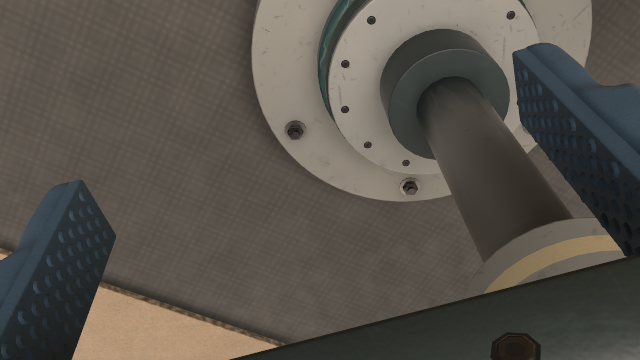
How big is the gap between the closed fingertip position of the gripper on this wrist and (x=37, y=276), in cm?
6.7

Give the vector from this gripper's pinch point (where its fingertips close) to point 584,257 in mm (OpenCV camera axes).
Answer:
(132, 45, 132)

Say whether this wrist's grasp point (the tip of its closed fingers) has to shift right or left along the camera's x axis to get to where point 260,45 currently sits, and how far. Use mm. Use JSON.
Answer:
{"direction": "left", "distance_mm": 59}

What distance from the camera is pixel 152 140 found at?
0.744 m

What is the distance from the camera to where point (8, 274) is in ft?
0.398

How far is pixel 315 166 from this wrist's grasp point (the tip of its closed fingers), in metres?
0.574

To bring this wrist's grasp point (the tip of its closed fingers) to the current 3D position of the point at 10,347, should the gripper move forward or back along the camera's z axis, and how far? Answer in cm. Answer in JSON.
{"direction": "back", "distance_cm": 4.5}

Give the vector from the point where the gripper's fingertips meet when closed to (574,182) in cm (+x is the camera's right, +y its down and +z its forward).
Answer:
(5.7, 0.8, -3.2)

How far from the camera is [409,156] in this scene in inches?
25.68

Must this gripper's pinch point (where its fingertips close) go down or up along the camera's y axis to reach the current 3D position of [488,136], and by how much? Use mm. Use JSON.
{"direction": "up", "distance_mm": 25}

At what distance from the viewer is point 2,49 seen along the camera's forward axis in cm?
67.2

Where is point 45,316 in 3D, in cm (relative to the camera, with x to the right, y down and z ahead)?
(-5.6, 2.8, 12.1)

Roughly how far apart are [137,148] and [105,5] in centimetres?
18.0

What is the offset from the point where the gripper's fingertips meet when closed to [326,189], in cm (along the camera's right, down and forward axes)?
(1.4, 2.1, 64.7)

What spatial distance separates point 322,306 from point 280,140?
0.323 meters

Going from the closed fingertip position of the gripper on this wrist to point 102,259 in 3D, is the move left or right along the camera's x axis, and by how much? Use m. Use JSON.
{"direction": "left", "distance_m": 0.050}

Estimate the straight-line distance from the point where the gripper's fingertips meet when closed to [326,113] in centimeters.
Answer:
54.1

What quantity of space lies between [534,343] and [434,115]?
0.462 metres

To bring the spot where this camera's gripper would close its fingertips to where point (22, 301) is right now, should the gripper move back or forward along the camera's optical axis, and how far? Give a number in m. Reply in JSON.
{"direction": "back", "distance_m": 0.037}

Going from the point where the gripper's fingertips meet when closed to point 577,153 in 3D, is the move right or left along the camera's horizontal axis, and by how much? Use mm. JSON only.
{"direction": "right", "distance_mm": 55}
